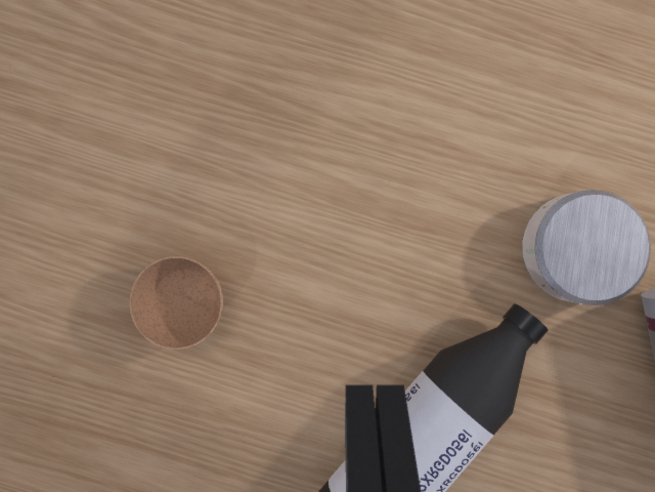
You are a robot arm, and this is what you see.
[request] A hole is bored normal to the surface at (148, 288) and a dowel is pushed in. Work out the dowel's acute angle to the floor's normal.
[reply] 63 degrees.
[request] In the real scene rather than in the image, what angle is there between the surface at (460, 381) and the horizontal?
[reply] 33 degrees.
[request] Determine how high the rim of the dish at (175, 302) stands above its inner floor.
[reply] 2.6 cm.
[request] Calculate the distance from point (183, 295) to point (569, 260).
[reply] 29.3 cm.
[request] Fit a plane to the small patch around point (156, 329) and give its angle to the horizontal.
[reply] 67 degrees.
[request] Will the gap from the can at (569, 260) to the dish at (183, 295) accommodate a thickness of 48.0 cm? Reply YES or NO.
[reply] NO.
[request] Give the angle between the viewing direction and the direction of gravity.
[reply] 1 degree.
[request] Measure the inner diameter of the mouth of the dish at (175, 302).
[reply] 6.6 cm.
